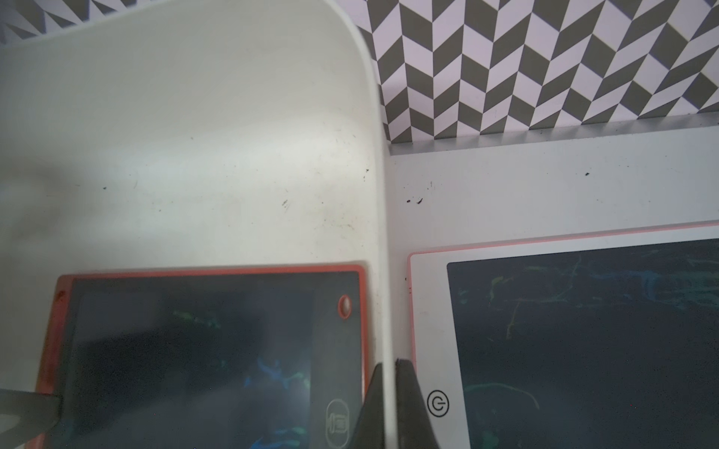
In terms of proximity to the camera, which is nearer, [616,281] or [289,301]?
[289,301]

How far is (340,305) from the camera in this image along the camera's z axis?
0.119m

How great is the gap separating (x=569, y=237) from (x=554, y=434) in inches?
4.83

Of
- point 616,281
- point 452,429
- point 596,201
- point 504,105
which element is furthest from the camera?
point 504,105

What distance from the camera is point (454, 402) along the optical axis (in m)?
0.149

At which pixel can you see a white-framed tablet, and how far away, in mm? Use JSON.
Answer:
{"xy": [564, 330], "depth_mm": 157}

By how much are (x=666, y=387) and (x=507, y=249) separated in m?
0.104

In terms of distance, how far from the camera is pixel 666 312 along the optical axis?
152 millimetres

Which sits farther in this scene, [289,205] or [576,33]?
[576,33]

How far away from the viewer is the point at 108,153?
14.1 cm

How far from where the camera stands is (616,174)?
21.1cm

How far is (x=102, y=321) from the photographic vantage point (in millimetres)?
134

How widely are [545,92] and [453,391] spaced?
0.242m

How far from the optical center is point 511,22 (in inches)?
7.32

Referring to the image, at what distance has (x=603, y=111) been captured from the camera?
0.760ft

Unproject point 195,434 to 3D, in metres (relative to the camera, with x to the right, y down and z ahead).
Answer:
(-0.084, 0.091, 0.120)

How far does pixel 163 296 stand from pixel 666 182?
35.6 centimetres

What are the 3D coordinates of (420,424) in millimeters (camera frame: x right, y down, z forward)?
(13, 46, 63)
